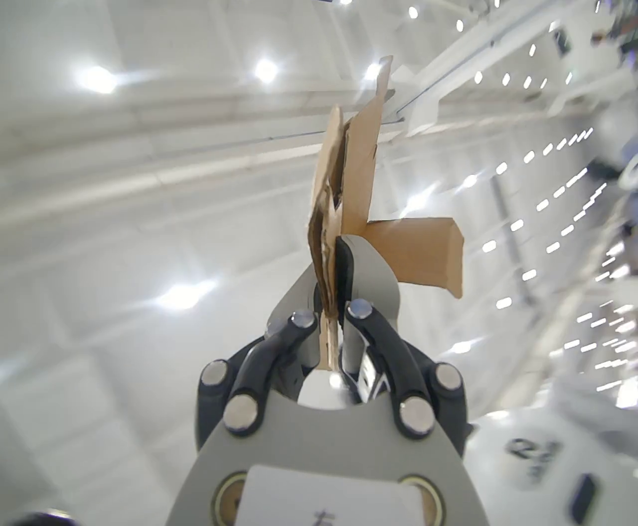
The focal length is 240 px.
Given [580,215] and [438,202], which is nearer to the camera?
[438,202]

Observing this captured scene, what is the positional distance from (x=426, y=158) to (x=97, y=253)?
186.69 inches

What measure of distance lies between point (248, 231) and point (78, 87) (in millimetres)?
2064

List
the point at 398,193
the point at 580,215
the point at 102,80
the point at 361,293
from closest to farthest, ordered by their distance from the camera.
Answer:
the point at 361,293 < the point at 102,80 < the point at 398,193 < the point at 580,215

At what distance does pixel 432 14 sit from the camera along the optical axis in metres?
3.702

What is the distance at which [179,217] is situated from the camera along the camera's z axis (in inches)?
95.85

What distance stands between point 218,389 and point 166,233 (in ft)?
9.194

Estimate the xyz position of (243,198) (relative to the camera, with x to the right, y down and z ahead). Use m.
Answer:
(-0.902, -0.618, 2.717)

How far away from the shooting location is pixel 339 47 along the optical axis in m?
3.067

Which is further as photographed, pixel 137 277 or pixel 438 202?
pixel 438 202

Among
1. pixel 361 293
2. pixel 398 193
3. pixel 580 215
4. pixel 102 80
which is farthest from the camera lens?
pixel 580 215

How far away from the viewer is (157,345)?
2.253 metres

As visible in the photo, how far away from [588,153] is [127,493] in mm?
9867

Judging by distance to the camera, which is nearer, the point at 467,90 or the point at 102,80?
the point at 102,80

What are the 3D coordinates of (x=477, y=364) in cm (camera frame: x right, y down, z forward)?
(298.2, 216.6, 454.4)

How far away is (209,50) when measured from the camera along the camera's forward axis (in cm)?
243.5

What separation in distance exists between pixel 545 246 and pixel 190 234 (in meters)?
6.775

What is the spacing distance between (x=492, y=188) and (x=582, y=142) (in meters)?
3.069

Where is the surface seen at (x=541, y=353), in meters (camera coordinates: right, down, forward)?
(4.346, 2.023, 4.597)

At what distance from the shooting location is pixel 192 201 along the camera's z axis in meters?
2.492

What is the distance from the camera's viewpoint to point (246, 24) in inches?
102.56

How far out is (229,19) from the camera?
252.2 centimetres

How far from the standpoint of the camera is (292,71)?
283.9cm
